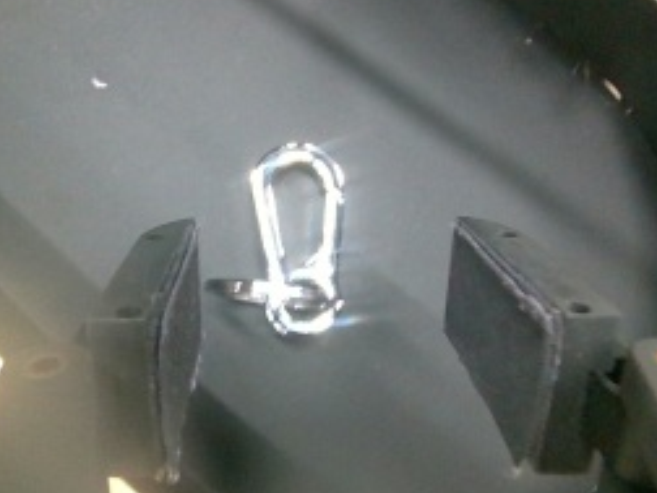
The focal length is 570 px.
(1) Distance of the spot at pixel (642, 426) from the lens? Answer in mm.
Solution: 67
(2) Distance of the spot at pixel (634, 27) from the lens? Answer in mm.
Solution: 141
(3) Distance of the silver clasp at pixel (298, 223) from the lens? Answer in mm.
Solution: 147
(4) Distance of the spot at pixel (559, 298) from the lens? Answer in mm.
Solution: 79
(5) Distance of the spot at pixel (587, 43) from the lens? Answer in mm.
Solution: 154
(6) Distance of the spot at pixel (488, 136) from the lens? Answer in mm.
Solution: 155
